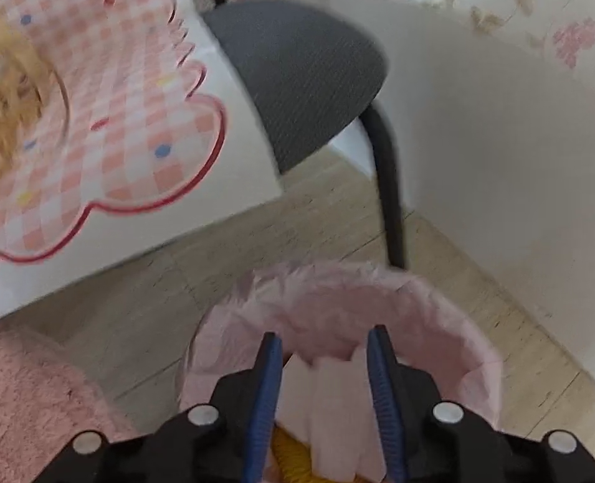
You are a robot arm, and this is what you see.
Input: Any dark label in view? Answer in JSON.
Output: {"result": false}
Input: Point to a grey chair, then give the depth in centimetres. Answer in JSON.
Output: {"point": [298, 74], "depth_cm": 22.9}
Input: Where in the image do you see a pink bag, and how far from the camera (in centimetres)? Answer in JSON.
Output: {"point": [454, 329], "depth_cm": 30.8}
